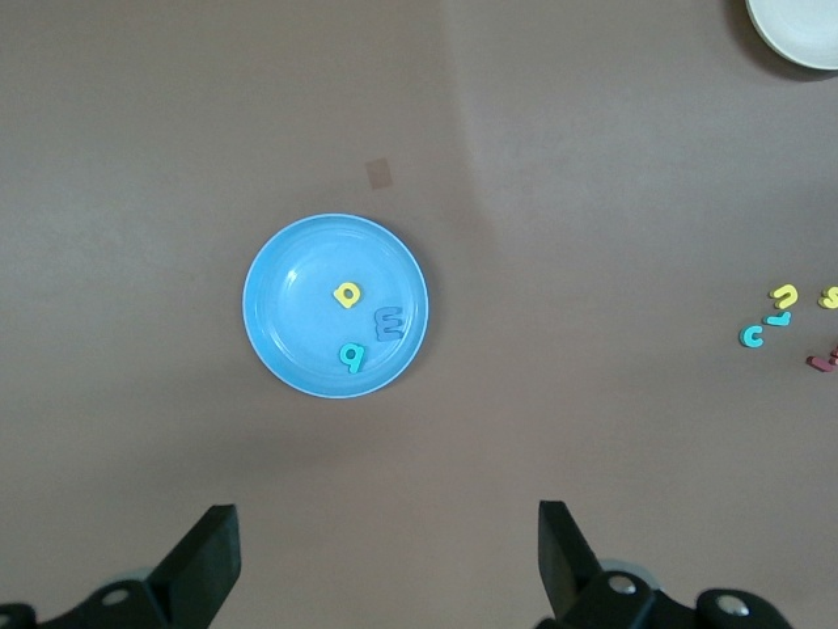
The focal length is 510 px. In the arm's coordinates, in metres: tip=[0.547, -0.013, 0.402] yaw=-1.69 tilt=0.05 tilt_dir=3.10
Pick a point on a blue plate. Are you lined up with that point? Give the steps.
Blue plate: at (295, 316)
Going straight down, the gripper lands at: (412, 326)
Error right in the image ≈ -0.129 m
Error up in the image ≈ 0.014 m
Image right, in the arm's axes = (cos(yaw), sin(yaw)) = (cos(-1.69), sin(-1.69)) = (-0.119, -0.993)
Image up, in the arm's axes = (-sin(yaw), cos(yaw)) = (0.993, -0.119)
Move = error right × image right + error up × image up = -0.129 × (-0.119, -0.993) + 0.014 × (0.993, -0.119) = (0.029, 0.126) m
New position = tip + move = (0.547, -0.013) + (0.029, 0.126) = (0.576, 0.113) m
Length of the move = √(0.029² + 0.126²) = 0.129 m
Lined up (within 0.02 m)? 0.129 ≥ 0.02, so no
